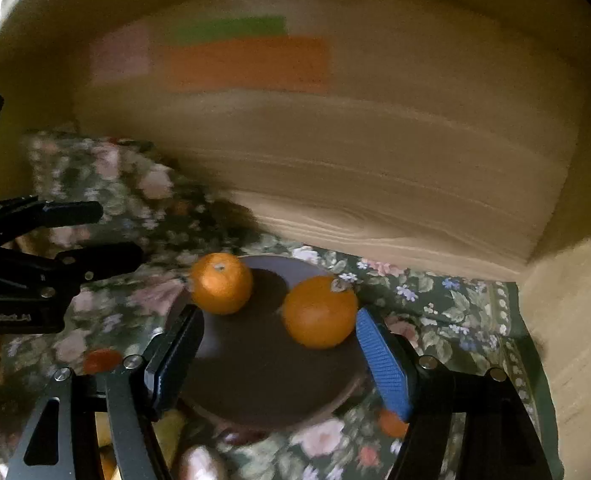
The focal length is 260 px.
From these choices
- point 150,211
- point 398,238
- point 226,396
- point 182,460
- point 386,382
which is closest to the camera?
point 386,382

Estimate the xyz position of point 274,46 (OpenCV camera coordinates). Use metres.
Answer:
(-0.018, -0.193, 0.210)

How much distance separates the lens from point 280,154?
11.22 inches

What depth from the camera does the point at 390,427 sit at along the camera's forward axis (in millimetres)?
156

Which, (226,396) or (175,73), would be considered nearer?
(226,396)

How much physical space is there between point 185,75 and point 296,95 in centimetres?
13.9

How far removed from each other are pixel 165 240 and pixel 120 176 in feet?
0.32

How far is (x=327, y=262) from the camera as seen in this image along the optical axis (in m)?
0.32

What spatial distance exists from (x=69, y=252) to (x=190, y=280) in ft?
0.46

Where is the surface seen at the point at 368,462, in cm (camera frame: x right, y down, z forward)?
(5.9, 17.1, 14.2)

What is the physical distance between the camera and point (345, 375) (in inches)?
7.63

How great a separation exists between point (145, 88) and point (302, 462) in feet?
1.43

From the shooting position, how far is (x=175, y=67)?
0.24 metres

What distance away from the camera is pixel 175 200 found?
29.1 cm

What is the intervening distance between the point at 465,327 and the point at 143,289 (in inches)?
14.71

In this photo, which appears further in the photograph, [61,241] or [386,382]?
[61,241]

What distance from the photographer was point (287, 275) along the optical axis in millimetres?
285

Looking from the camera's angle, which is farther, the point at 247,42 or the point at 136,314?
the point at 136,314

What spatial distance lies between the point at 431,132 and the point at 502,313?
23.4cm

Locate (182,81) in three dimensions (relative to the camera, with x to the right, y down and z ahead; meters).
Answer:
(-0.132, -0.191, 0.251)

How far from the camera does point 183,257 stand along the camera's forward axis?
12.36 inches

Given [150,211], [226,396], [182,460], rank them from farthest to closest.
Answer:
1. [150,211]
2. [226,396]
3. [182,460]

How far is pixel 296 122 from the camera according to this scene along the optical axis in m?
0.26
